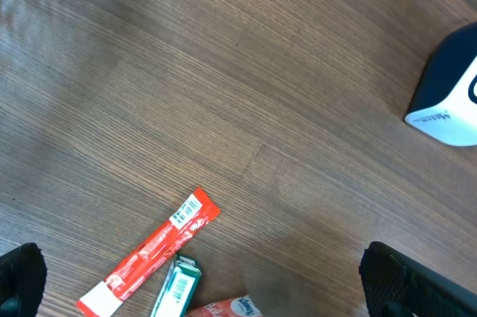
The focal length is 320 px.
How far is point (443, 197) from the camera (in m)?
0.384
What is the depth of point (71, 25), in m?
0.292
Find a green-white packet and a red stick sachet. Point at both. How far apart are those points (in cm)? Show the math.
Green-white packet: at (177, 293), depth: about 28.0 cm
Red stick sachet: at (152, 254), depth: about 30.3 cm
Difference across the image: about 3.8 cm
Depth difference = 30.3 - 28.0 = 2.3 cm
Total distance = sqrt(difference across the image^2 + depth difference^2) = sqrt(3.8^2 + 2.3^2) = 4.4 cm
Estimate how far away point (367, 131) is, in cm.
36.0
